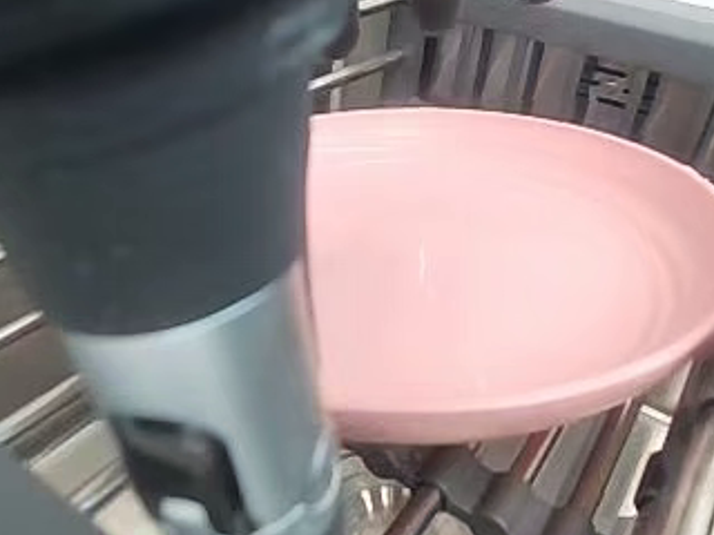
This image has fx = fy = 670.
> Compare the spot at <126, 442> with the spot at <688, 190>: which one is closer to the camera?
spot at <126, 442>
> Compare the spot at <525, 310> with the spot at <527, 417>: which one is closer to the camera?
spot at <527, 417>
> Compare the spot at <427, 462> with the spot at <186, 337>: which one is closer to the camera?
spot at <186, 337>
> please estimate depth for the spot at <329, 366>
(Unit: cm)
19.3
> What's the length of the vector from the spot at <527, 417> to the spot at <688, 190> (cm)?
13.4
